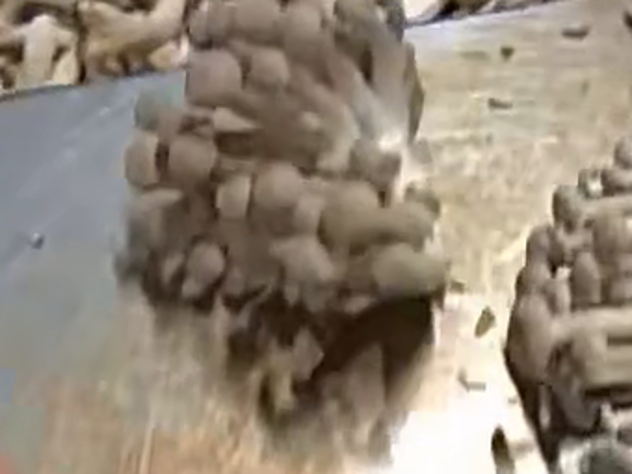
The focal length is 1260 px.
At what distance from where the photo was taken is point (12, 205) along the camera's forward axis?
0.67 metres

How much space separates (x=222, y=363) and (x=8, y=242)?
133 millimetres

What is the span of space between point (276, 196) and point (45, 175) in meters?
0.19

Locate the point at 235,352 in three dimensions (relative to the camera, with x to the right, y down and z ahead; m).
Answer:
(-0.039, 0.056, 0.622)

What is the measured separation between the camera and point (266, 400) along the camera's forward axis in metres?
0.61

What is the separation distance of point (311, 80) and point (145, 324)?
0.15 meters

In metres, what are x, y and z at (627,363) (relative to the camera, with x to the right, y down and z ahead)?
(0.136, 0.055, 0.547)

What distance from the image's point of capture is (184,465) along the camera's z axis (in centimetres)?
58.7

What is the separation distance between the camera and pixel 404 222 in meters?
0.56

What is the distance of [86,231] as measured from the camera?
2.153ft

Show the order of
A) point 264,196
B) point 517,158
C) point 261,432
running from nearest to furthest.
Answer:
point 264,196
point 261,432
point 517,158

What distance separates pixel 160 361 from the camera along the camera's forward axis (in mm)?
616

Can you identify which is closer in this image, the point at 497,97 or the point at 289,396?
the point at 289,396

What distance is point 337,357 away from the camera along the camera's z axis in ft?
2.03

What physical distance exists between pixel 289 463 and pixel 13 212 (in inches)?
7.93

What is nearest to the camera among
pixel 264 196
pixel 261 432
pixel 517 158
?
pixel 264 196

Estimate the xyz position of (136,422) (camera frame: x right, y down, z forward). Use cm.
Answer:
(-8.3, 8.6, 59.8)

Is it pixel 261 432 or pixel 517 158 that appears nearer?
pixel 261 432

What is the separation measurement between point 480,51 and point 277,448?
27.0 centimetres

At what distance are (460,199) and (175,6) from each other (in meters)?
0.25

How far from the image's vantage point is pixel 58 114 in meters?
0.70

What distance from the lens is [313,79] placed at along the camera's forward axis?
1.932 feet

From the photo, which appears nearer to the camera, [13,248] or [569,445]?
[569,445]
